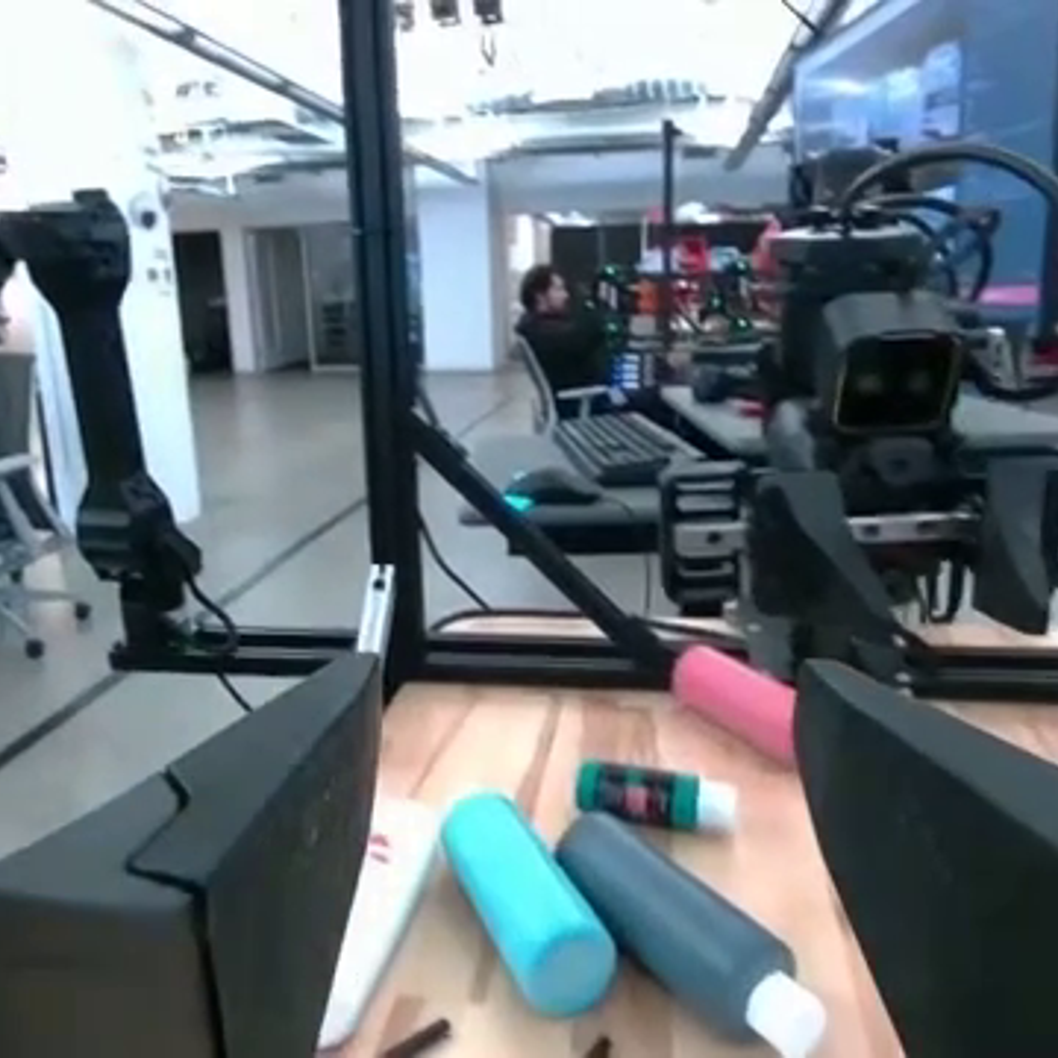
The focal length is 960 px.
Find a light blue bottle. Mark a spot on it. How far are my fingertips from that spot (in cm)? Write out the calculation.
Where the fingertips would meet: pixel (592, 695), depth ≈ 10.9 cm
Light blue bottle: pixel (542, 924), depth ≈ 45.1 cm
Ahead = object depth − fingertip depth = 45.1 − 10.9 = 34.2 cm
Right of the fingertips ≈ 1.0 cm
Down from the fingertips ≈ 16.7 cm
Total distance = √(ahead² + right² + down²) = √(34.2² + 1.0² + 16.7²) = 38.1 cm
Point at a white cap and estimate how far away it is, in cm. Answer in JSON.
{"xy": [783, 1009], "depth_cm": 40.4}
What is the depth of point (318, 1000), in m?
0.085
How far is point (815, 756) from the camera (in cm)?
10.0
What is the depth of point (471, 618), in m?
0.958
